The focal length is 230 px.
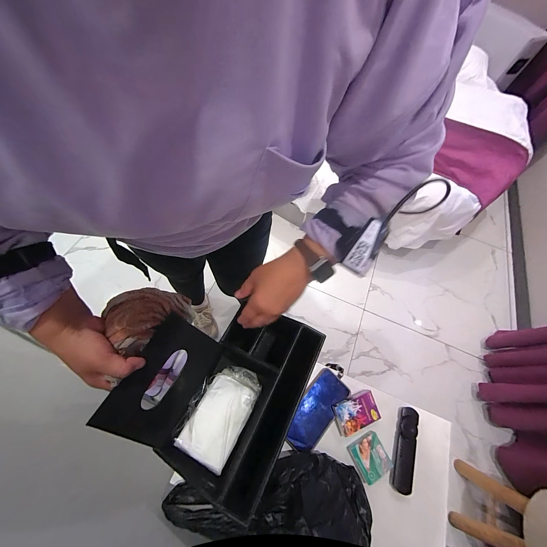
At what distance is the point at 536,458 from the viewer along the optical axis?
2.986 feet

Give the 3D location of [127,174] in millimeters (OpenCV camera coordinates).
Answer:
(-110, -75, 176)

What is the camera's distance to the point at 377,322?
1.246 metres

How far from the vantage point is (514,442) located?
0.983 m

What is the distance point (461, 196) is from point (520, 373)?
86.9 centimetres

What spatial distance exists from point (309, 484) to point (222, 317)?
867 mm

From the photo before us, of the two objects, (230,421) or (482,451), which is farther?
(482,451)

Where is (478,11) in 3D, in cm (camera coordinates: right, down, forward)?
(16.2, -20.8, 18.4)

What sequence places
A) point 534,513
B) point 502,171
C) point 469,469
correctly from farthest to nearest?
point 502,171, point 469,469, point 534,513

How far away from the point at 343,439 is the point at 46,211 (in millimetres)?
580

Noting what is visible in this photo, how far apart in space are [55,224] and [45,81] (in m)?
0.124

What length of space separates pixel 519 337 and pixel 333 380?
134.7 cm

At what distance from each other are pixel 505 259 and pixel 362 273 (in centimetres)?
177.7

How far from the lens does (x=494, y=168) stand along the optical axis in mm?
1210

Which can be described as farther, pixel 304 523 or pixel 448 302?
pixel 448 302

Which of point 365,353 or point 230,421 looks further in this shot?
point 365,353

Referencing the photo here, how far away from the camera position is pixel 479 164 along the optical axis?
48.80 inches

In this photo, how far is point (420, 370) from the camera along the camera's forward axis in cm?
116.8

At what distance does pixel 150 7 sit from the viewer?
12.0cm

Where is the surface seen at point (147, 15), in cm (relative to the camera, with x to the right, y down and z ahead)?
(-6.6, -13.5, 12.2)

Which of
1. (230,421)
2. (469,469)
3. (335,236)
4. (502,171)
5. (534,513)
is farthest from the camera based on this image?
(502,171)

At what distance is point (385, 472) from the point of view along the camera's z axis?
1.448ft

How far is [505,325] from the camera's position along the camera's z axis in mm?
1260
